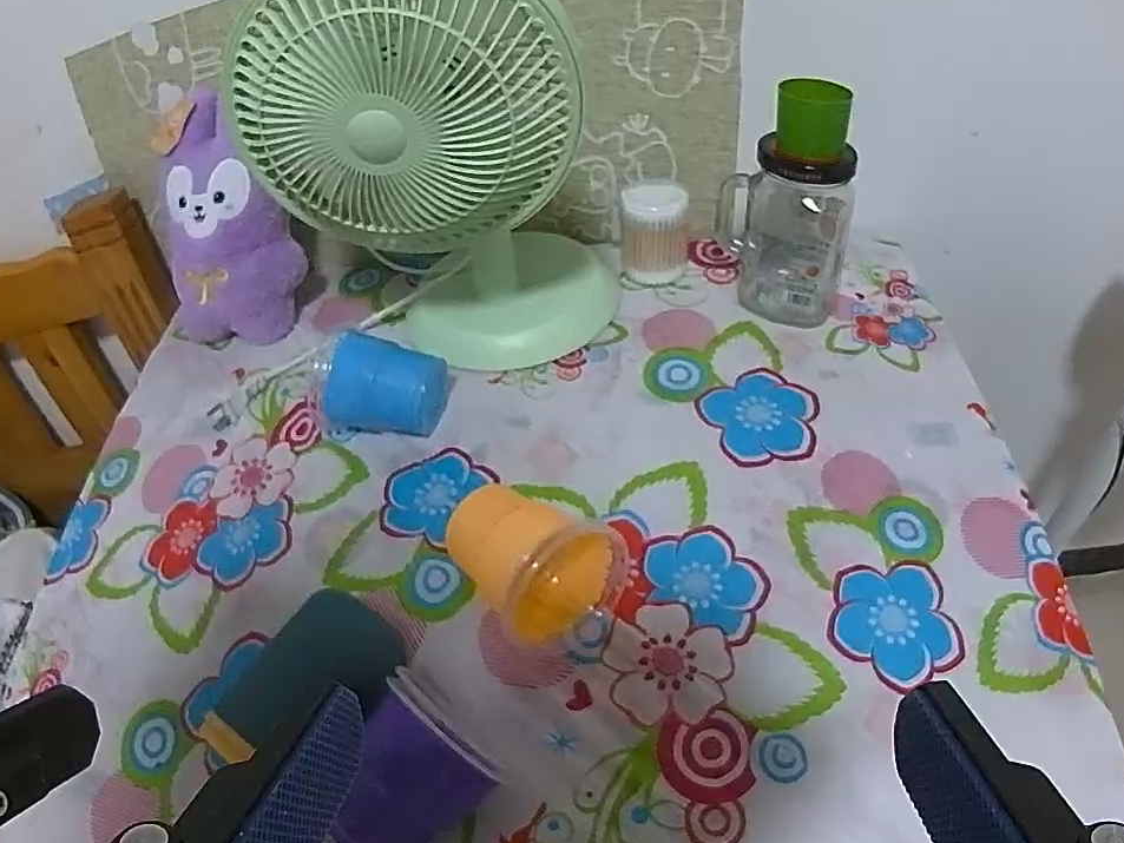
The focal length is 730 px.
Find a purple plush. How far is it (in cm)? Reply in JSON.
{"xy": [235, 257], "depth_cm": 51.6}
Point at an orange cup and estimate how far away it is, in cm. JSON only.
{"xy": [544, 566], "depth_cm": 35.9}
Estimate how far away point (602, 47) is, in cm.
50.6
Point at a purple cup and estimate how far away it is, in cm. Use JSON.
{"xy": [419, 784], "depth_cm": 28.5}
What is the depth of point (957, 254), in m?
0.669
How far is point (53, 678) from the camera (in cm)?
36.7
